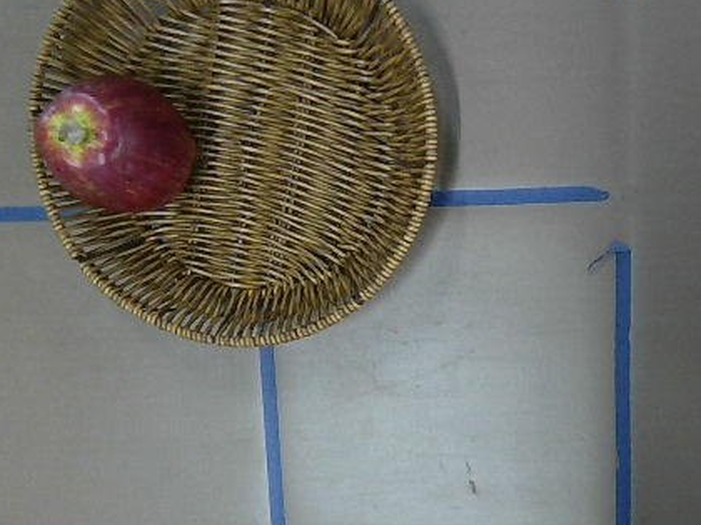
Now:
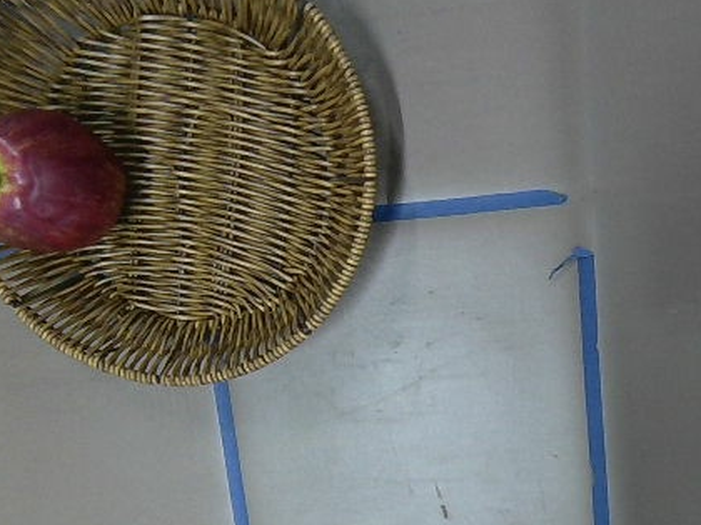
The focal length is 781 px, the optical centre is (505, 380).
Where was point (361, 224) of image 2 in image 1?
[419, 203]
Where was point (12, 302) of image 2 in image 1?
[78, 257]
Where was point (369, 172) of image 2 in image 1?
[431, 155]
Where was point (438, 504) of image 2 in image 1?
[467, 479]
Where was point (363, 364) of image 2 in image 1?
[405, 340]
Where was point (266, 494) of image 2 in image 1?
[301, 461]
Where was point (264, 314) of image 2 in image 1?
[316, 285]
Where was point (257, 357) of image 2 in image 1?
[310, 323]
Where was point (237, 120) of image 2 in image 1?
[305, 102]
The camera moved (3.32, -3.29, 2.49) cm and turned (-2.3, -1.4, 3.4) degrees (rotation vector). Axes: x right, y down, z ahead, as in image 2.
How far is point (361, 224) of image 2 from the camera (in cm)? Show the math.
In image 1: (419, 203)
Lens distortion: small
Without the rotation = (419, 203) rotated by (2.3, 1.4, -3.4) degrees = (426, 175)
Shift in x = 426 - 361 = 65 px
Pixels from centre = 426 - 505 = -79 px
Depth = (focal length * move right - pixels from centre * move ahead) / shift = (781 * 3.32 - (-79) * 2.49) / 65 = (2592.92 - (-196.71)) / 65 = 2789.63 / 65 = 42.9 cm
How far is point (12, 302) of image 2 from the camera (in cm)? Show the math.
In image 1: (78, 257)
Lens distortion: small
Without the rotation = (78, 257) rotated by (2.3, 1.4, -3.4) degrees = (92, 251)
Shift in x = 92 - 12 = 80 px
Pixels from centre = 92 - 505 = -413 px
Depth = (focal length * move right - pixels from centre * move ahead) / shift = (781 * 3.32 - (-413) * 2.49) / 80 = (2592.92 - (-1028.37)) / 80 = 3621.29 / 80 = 45.3 cm
